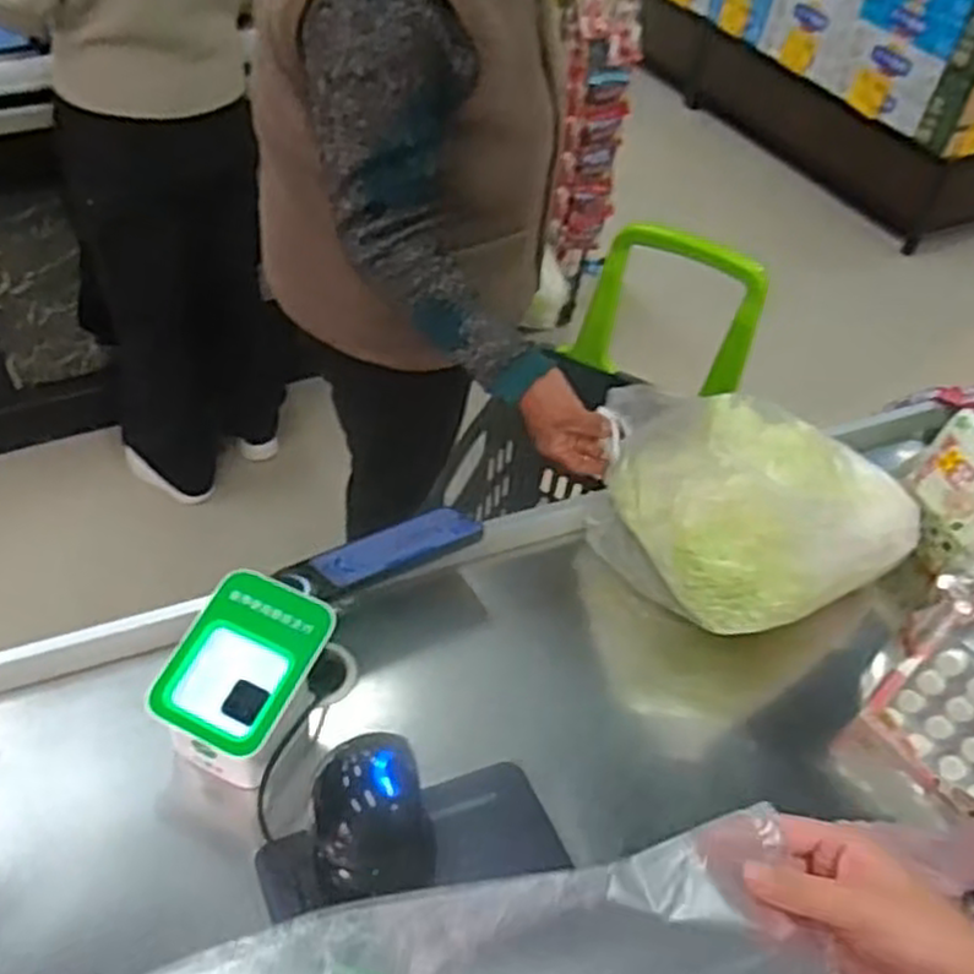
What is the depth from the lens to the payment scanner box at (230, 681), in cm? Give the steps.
Edges: (286, 583), (196, 761)
Actual span across the view ≈ 16.5 cm
Apparent span = √((286 - 196)² + (761 - 583)²) = 199 px
Focal length ≈ 900 px
Depth = focal length × actual span / apparent span = 900 × 16.5 / 199 = 74.6 cm
